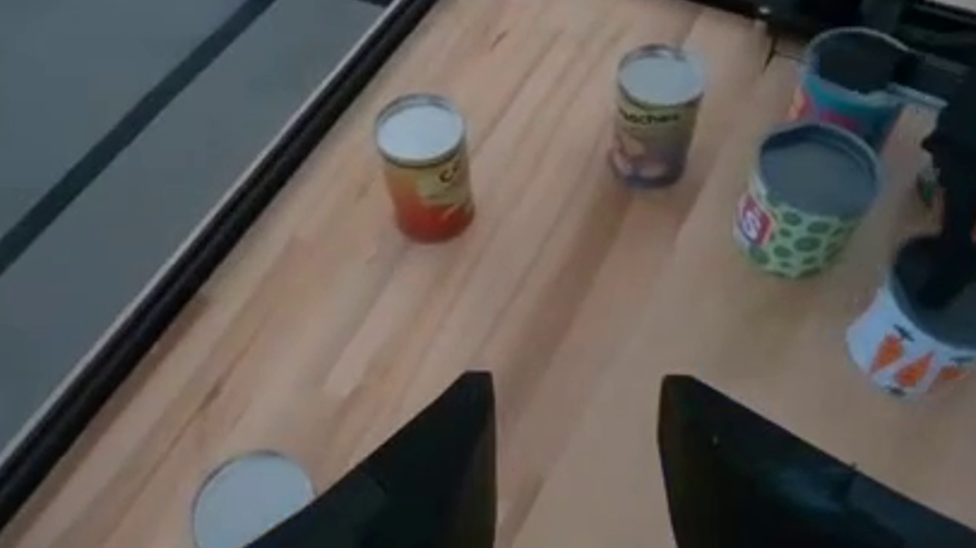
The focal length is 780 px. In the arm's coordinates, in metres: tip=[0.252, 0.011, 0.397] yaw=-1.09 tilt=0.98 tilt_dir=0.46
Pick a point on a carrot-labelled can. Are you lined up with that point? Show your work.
Carrot-labelled can: at (938, 313)
Spot straight below the gripper: below the image
Error right in the image ≈ 0.186 m
Error up in the image ≈ 0.149 m
Image right, in the arm's axes = (cos(yaw), sin(yaw)) = (cos(-1.09), sin(-1.09)) = (0.462, -0.887)
Image up, in the arm's axes = (-sin(yaw), cos(yaw)) = (0.887, 0.462)
Move = error right * image right + error up * image up = 0.186 * (0.462, -0.887) + 0.149 * (0.887, 0.462) = (0.218, -0.096) m
New position = tip + move = (0.252, 0.011) + (0.218, -0.096) = (0.470, -0.085) m
Length of the move = sqrt(0.218^2 + (-0.096)^2) = 0.238 m
Lined up (within 0.02 m)? 0.238 >= 0.02, so no
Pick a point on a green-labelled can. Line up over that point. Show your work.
Green-labelled can: at (806, 200)
Spot straight below the gripper: below the image
Error right in the image ≈ 0.139 m
Error up in the image ≈ 0.216 m
Image right, in the arm's axes = (cos(yaw), sin(yaw)) = (cos(-1.09), sin(-1.09)) = (0.462, -0.887)
Image up, in the arm's axes = (-sin(yaw), cos(yaw)) = (0.887, 0.462)
Move = error right * image right + error up * image up = 0.139 * (0.462, -0.887) + 0.216 * (0.887, 0.462) = (0.256, -0.024) m
New position = tip + move = (0.252, 0.011) + (0.256, -0.024) = (0.508, -0.013) m
Length of the move = sqrt(0.256^2 + (-0.024)^2) = 0.257 m
Already lined up (within 0.02 m)? 0.257 >= 0.02, so no
